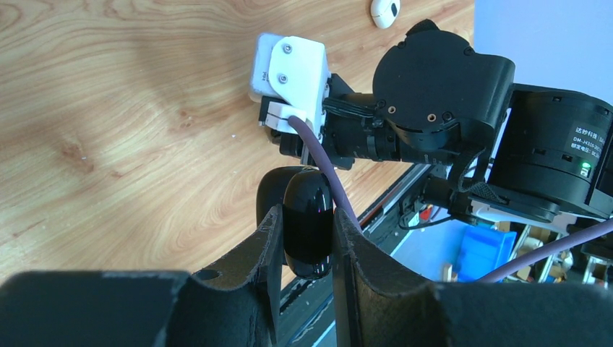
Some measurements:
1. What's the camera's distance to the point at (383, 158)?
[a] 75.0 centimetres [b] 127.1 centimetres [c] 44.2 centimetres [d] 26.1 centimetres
[d] 26.1 centimetres
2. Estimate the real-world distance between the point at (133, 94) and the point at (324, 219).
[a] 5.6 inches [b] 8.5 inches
[b] 8.5 inches
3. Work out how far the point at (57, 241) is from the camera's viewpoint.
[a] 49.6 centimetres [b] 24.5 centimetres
[b] 24.5 centimetres
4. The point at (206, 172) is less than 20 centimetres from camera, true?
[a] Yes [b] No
[b] No
